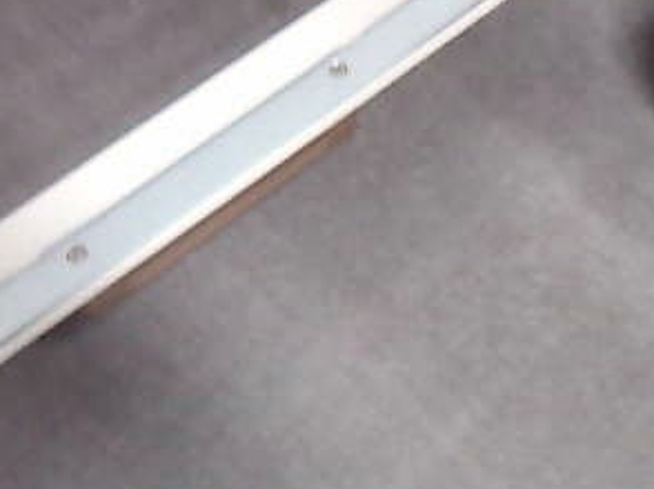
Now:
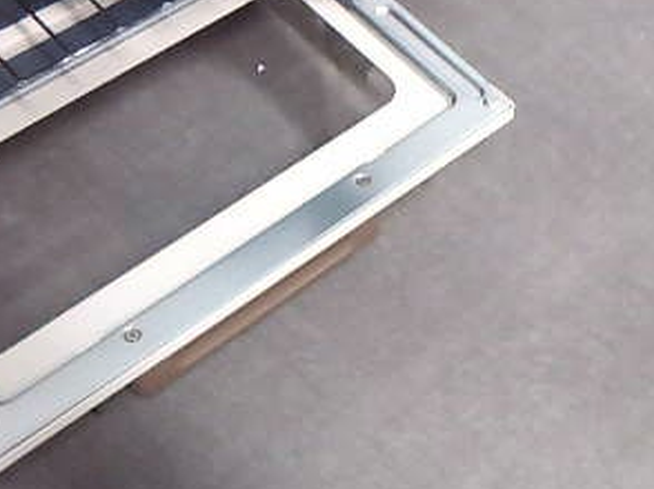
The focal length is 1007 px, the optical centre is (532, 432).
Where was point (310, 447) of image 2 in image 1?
[282, 378]
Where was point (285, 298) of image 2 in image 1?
[250, 204]
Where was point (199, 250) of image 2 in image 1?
[149, 151]
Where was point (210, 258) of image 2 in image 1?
[163, 162]
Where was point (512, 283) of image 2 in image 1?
[505, 190]
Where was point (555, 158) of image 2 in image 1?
[553, 43]
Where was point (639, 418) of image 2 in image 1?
[643, 348]
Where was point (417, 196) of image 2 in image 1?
[397, 85]
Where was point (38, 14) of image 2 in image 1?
out of view
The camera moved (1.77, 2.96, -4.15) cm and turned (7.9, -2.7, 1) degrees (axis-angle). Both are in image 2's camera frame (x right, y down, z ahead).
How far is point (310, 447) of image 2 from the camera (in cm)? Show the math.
Same point in image 1: (282, 378)
Lens distortion: small
Without the rotation = (282, 378) rotated by (-7.9, 2.7, -1) degrees = (332, 521)
Shift in y = 521 - 447 = 74 px
Pixels from centre = 521 - 432 = 89 px
Depth = (focal length × move down - pixels from centre × move ahead) / shift = (1007 × 2.96 - 89 × (-4.15)) / 74 = (2980.72 - (-369.35)) / 74 = 3350.07 / 74 = 45.3 cm
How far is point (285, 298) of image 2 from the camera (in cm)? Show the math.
Same point in image 1: (250, 204)
Lens distortion: small
Without the rotation = (250, 204) rotated by (-7.9, 2.7, -1) degrees = (303, 353)
Shift in y = 353 - 298 = 55 px
Pixels from centre = 353 - 432 = -79 px
Depth = (focal length × move down - pixels from centre × move ahead) / shift = (1007 × 2.96 - (-79) × (-4.15)) / 55 = (2980.72 - 327.85) / 55 = 2652.87 / 55 = 48.2 cm
